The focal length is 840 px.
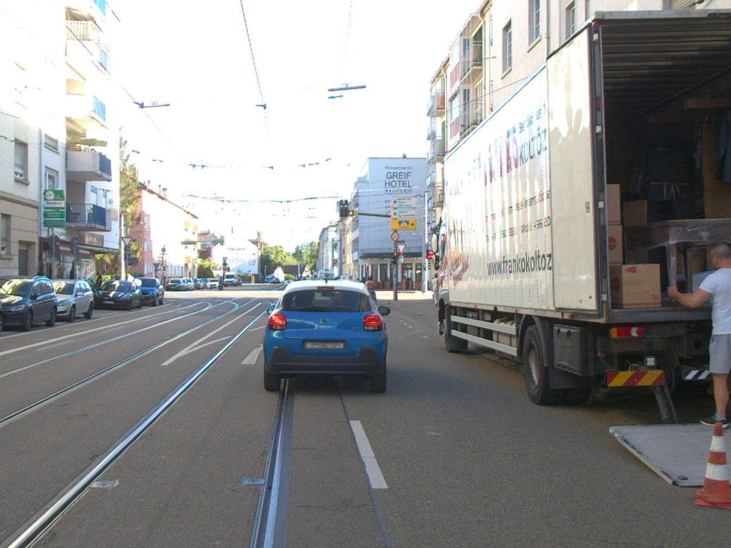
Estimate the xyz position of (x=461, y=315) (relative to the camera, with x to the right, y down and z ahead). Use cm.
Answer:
(189, 78, 1667)

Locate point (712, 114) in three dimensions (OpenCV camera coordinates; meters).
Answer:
(4.28, -1.88, 10.56)

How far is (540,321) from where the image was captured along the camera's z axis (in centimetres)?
1082

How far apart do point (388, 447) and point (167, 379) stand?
5.95 metres

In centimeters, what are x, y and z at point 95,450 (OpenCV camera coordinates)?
(-245, 152, 749)

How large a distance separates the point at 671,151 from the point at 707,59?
5.26 ft

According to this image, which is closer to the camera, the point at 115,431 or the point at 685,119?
the point at 115,431

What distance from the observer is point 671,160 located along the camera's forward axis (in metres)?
11.7

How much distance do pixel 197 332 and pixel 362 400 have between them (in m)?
14.0

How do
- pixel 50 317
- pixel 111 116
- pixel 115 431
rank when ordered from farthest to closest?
1. pixel 111 116
2. pixel 50 317
3. pixel 115 431

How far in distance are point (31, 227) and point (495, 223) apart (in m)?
30.3

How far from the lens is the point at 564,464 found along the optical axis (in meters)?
7.42

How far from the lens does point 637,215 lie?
1102 cm

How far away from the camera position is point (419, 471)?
273 inches

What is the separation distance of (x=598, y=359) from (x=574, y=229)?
140 cm

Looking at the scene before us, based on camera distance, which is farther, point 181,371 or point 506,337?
point 181,371

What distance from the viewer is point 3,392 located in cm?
1125

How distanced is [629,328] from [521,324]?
3.55 meters

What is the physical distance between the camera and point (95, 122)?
44.8 m

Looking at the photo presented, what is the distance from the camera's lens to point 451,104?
47836 millimetres

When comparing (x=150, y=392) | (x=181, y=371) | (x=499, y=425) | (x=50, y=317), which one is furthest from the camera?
(x=50, y=317)

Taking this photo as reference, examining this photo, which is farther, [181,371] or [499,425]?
[181,371]

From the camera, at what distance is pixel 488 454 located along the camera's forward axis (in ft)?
25.3
